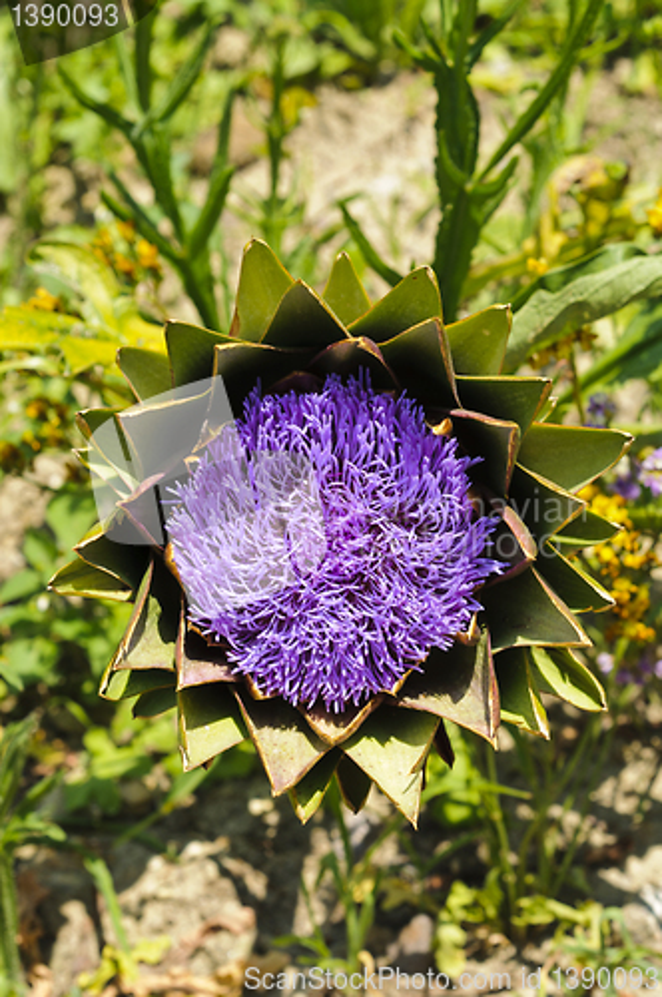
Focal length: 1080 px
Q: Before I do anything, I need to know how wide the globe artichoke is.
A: ~5.7 inches
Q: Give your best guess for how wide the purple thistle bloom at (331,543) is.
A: ~3.1 inches
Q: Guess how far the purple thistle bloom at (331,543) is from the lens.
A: ~10.4 inches
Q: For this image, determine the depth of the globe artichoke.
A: ~10.4 inches
